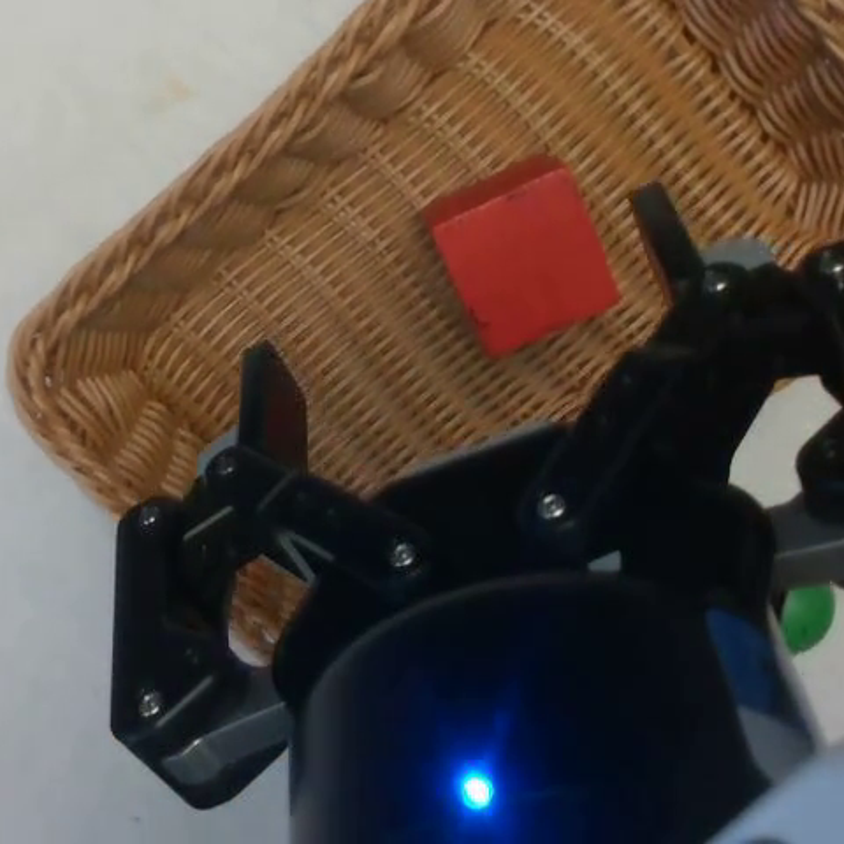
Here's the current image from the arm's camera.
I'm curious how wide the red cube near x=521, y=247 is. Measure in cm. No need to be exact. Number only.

5

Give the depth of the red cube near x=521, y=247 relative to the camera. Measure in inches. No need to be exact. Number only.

14

